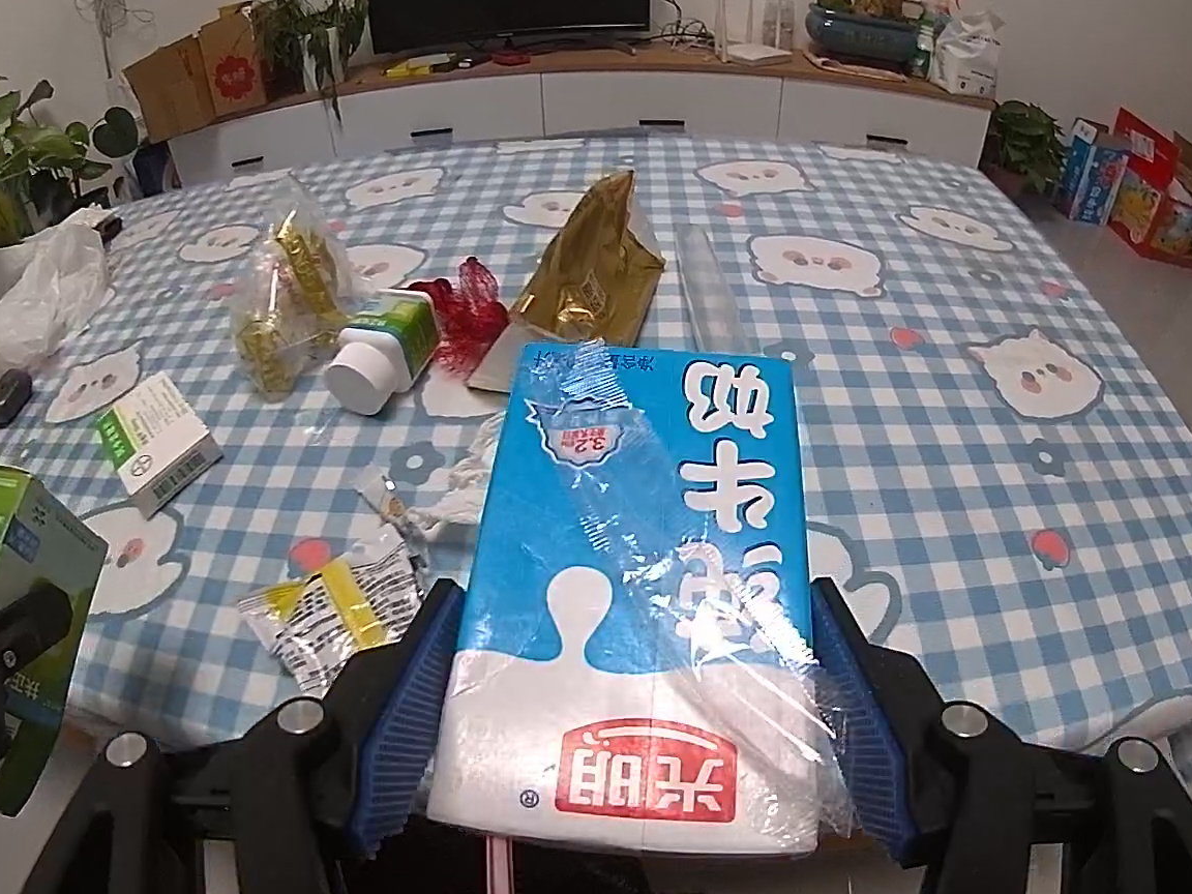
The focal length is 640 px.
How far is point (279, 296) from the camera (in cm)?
33.0
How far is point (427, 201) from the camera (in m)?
0.521
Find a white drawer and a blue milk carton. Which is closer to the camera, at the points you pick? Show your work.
White drawer: pixel (816, 112), depth ~ 137.6 cm
Blue milk carton: pixel (632, 673), depth ~ 10.1 cm
Depths: 10.1 < 137.6
Closer to the camera: blue milk carton
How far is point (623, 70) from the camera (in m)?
1.316
